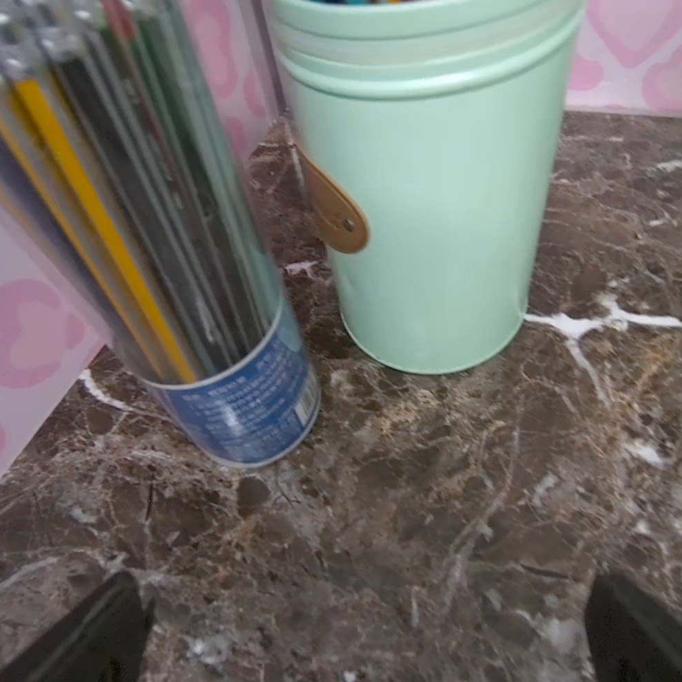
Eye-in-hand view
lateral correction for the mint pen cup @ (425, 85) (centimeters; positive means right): 1.5
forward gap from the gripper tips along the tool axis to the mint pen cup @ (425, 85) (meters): 0.081
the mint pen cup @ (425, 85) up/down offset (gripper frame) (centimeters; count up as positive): 8.7
